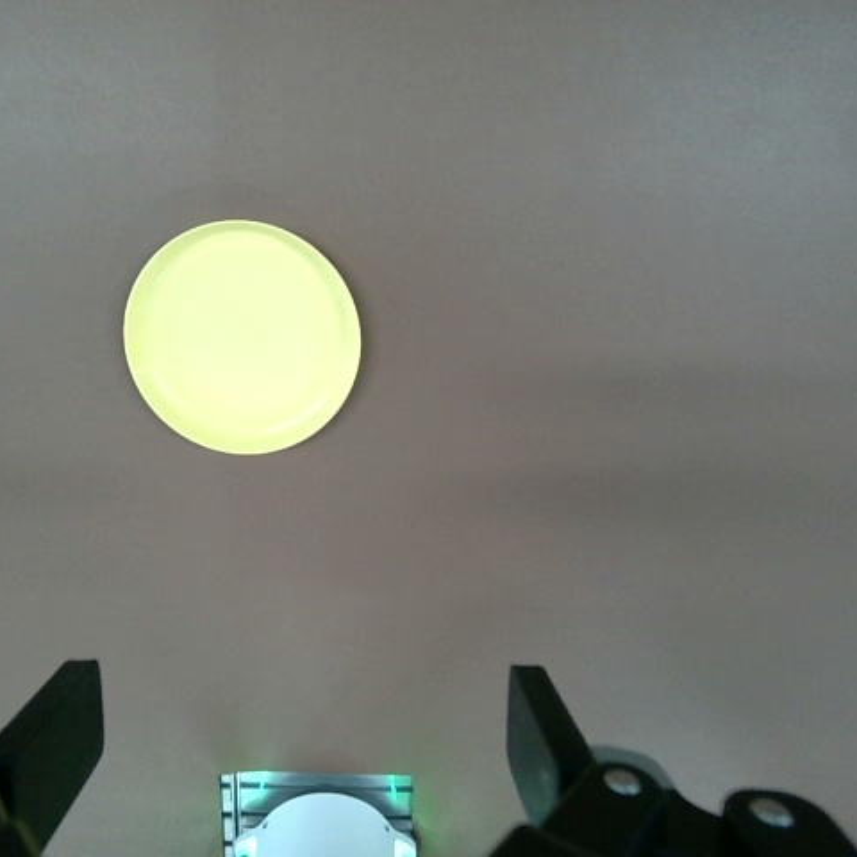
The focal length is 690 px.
Quick one: lateral offset from the jaws to the yellow plate at [240, 320]? -> Left: 0.079 m.
In the approach direction, what's the distance between the fingertips and the yellow plate at [240, 320]? -> 0.398 m.
